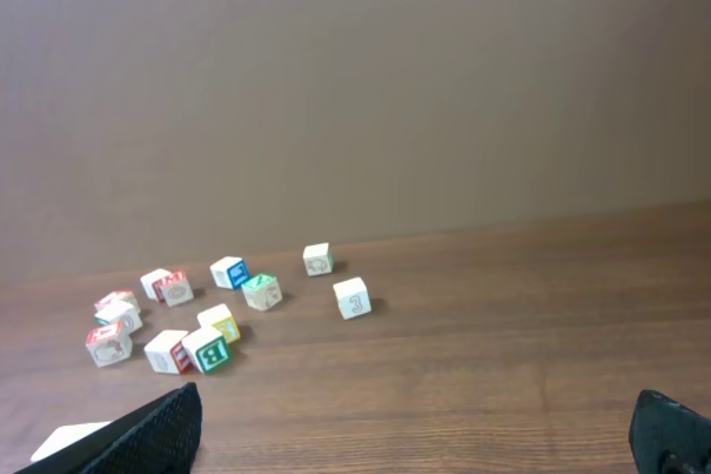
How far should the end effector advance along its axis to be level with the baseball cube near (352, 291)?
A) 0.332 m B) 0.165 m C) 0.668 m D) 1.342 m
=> A
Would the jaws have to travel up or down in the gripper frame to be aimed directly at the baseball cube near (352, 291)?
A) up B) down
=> B
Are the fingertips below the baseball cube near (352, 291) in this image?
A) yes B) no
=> A
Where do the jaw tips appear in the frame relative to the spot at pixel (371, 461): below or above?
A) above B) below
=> A
